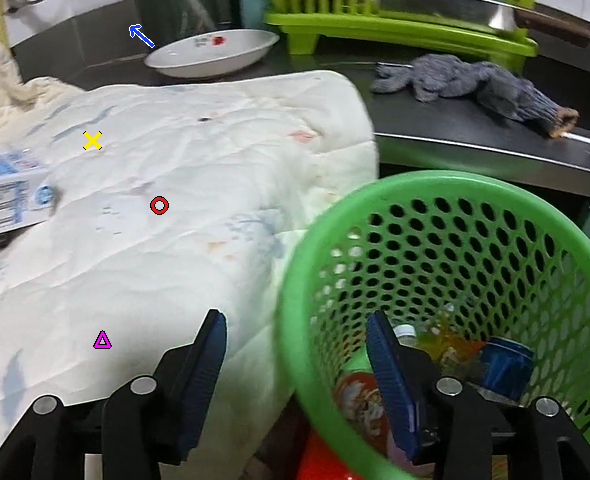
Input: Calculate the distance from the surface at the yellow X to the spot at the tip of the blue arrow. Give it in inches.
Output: It comes to 14.9 inches.
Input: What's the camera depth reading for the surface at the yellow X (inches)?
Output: 11.4 inches, roughly.
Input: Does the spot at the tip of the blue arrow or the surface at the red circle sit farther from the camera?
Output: The spot at the tip of the blue arrow is more distant.
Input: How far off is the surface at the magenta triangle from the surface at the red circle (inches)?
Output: Best guess: 3.8 inches.
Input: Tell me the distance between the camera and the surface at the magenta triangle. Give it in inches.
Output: The depth is 5.9 inches.
